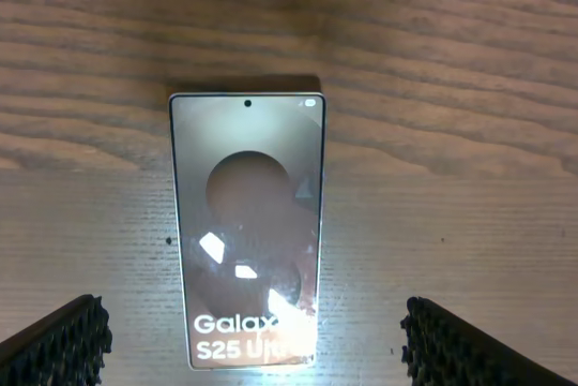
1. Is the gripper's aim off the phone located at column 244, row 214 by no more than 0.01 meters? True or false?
False
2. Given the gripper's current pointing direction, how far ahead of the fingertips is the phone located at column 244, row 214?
Roughly 3.6 inches
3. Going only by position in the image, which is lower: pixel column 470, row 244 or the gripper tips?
The gripper tips
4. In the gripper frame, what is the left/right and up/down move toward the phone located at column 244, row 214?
Left by 0.4 inches and down by 0.8 inches
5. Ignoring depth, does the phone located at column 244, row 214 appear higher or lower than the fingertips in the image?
Higher
